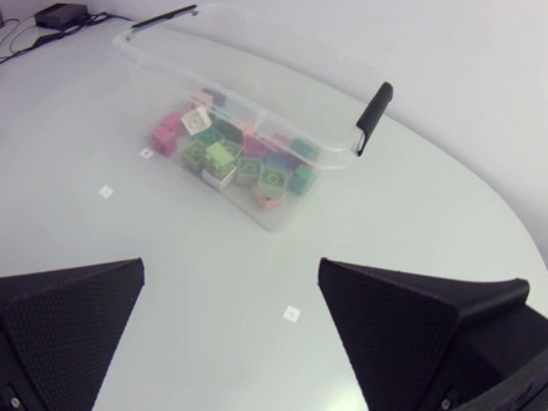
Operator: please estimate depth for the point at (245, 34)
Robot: 34.2 centimeters
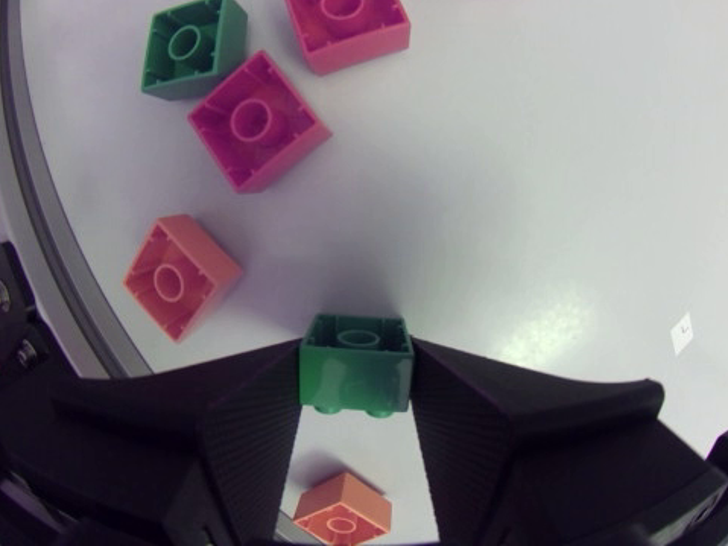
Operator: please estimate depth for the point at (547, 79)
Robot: 9.6 centimeters
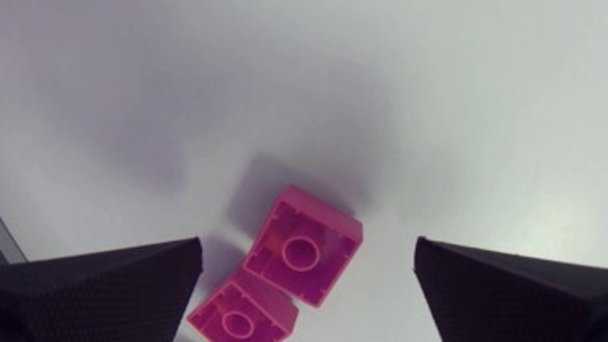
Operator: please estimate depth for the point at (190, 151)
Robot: 14.7 centimeters
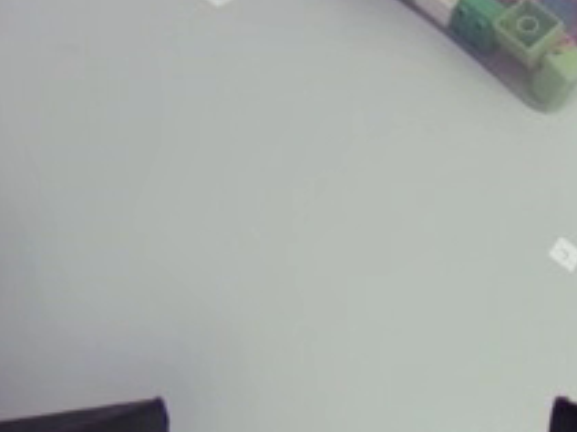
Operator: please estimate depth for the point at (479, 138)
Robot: 35.0 centimeters
